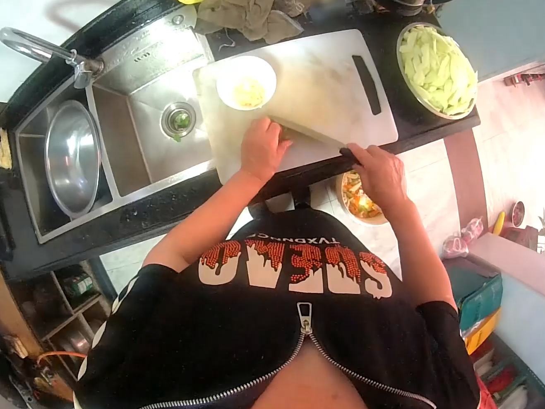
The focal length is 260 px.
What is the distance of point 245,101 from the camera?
18.42 inches

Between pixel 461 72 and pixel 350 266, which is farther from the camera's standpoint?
pixel 461 72

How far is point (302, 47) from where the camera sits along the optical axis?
1.570 feet

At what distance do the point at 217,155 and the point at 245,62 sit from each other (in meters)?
0.200

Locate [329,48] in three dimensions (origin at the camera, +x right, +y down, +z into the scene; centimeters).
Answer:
(13.4, -34.0, 47.6)

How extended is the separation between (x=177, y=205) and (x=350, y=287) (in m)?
0.432

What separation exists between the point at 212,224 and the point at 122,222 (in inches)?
13.08

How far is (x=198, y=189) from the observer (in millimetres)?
545

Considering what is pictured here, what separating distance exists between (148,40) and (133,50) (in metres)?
0.047

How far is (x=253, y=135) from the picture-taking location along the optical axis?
452 mm

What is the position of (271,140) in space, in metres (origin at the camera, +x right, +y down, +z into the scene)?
(-0.001, -0.115, 0.451)

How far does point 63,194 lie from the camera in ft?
2.137

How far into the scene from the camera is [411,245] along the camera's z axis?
1.189 feet

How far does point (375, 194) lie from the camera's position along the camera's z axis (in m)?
0.402

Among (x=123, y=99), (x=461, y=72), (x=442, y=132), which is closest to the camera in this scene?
(x=461, y=72)

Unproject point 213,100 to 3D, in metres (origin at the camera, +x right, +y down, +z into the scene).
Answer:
(-0.122, -0.220, 0.500)

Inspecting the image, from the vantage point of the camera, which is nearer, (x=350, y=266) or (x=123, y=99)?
(x=350, y=266)

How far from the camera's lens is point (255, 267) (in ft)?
0.827

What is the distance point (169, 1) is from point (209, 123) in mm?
371

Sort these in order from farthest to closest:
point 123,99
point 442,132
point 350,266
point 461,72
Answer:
point 123,99
point 442,132
point 461,72
point 350,266

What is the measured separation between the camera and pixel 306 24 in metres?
0.486

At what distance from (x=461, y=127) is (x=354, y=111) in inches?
12.11
